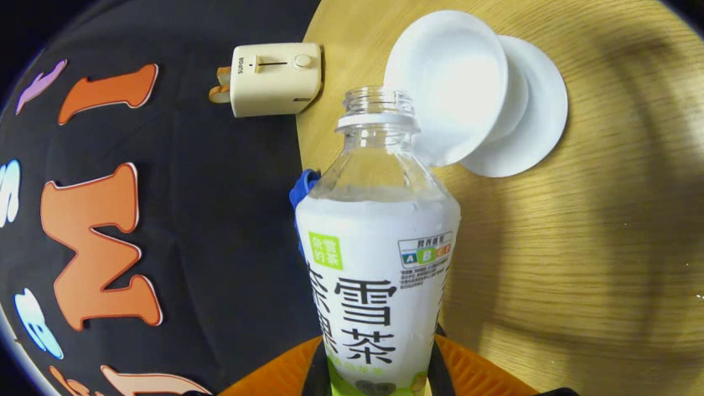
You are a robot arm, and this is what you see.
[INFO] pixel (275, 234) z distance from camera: 55.7cm
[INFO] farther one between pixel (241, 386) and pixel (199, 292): pixel (199, 292)
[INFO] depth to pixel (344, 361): 9.0cm
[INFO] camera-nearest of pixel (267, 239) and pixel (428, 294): pixel (428, 294)
